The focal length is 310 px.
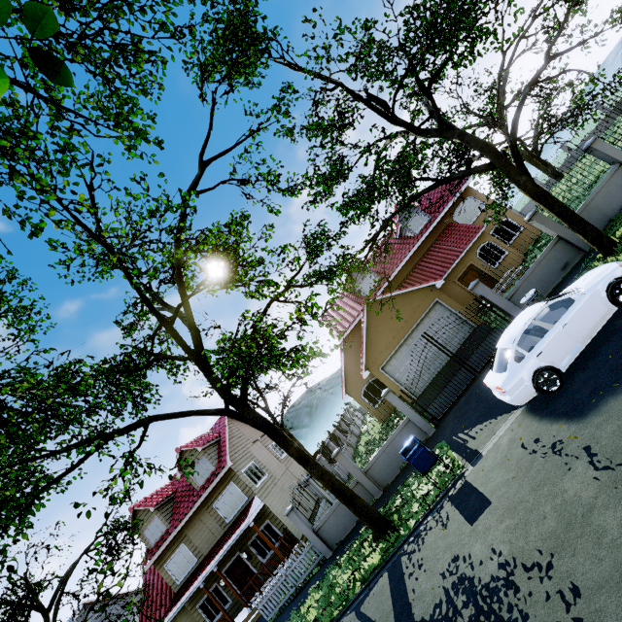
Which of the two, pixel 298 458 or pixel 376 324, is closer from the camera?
pixel 298 458

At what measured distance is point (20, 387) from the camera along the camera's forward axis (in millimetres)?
6164

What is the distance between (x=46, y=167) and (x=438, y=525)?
12.1m

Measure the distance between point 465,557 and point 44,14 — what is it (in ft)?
29.1

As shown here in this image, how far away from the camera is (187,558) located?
1909 cm

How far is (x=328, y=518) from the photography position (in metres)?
13.3

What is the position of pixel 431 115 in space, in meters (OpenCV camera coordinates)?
(4.96, -8.10, 12.86)

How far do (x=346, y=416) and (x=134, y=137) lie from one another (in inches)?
1218

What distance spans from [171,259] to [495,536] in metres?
14.4

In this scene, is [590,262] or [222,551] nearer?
[590,262]

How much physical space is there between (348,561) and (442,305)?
41.6ft

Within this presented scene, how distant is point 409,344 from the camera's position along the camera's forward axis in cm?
1753

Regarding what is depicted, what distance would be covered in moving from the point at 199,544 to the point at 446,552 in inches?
704

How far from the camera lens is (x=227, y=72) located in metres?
10.7

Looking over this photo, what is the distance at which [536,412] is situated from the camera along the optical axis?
7.66m

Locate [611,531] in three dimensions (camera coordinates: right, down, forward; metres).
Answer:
(4.08, 2.98, 4.21)

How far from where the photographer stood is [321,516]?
584 inches

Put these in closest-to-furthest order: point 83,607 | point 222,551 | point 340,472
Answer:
1. point 222,551
2. point 340,472
3. point 83,607

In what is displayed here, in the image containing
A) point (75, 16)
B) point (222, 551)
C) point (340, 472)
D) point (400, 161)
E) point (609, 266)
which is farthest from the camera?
point (340, 472)

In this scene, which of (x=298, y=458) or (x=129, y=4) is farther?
(x=298, y=458)

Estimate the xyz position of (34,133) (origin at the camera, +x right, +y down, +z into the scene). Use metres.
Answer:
(-6.47, -4.15, 7.28)

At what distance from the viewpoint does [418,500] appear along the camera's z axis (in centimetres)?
965

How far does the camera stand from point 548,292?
492 inches
